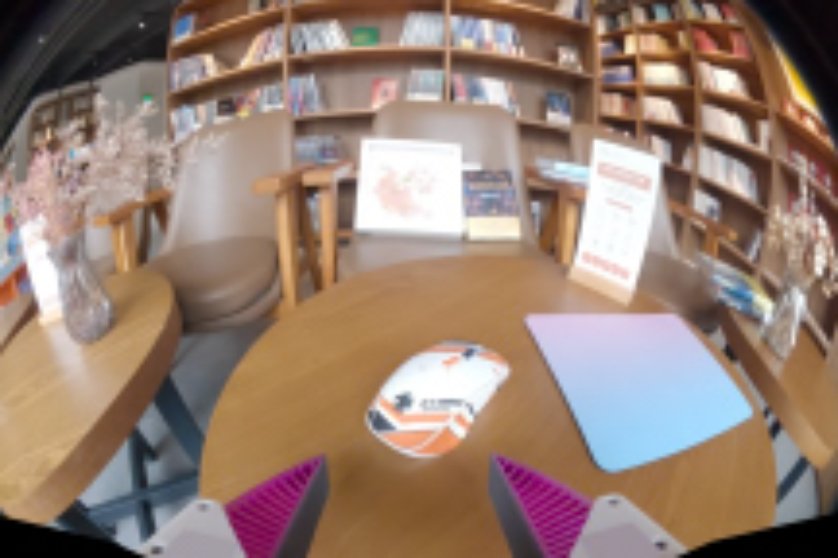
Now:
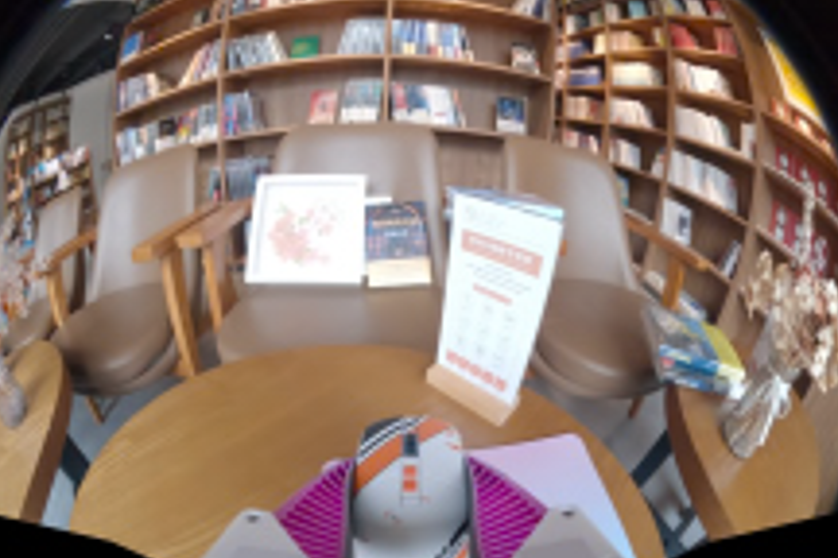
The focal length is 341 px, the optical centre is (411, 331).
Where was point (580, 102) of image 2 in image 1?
[613, 99]
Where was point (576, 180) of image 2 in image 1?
hidden
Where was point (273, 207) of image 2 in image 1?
[377, 166]
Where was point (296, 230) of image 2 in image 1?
[400, 187]
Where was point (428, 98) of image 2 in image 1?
[486, 89]
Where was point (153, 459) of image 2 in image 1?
[345, 324]
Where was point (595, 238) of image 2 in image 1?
hidden
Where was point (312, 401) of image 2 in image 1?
[488, 284]
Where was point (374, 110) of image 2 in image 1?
[436, 97]
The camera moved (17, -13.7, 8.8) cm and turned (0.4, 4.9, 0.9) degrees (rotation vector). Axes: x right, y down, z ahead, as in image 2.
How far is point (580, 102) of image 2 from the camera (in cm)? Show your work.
Match in image 1: (613, 99)
Lens distortion: too large to triangulate
Depth ≈ 237.9 cm
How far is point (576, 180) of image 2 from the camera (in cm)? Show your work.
Match in image 1: hidden, so can't triangulate
Depth ≈ 86.0 cm
